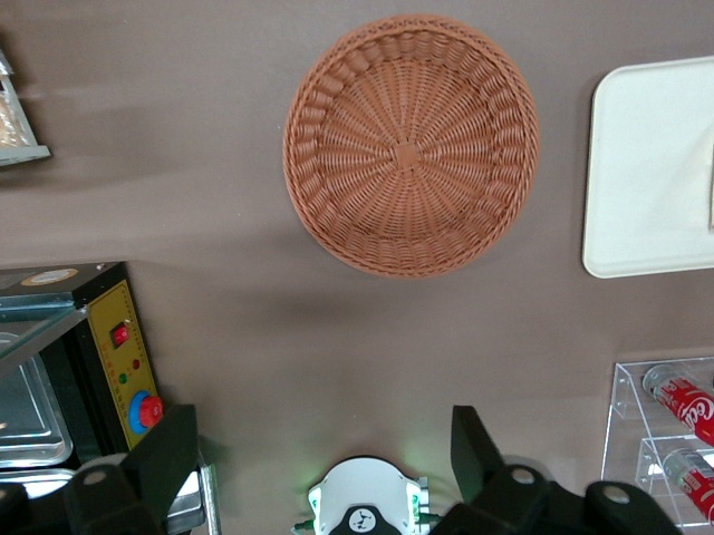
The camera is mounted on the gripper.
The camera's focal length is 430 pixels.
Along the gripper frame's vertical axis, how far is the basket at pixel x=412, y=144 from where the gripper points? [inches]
You'd move 5.8in up.
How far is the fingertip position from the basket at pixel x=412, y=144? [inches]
It measures 16.9in.
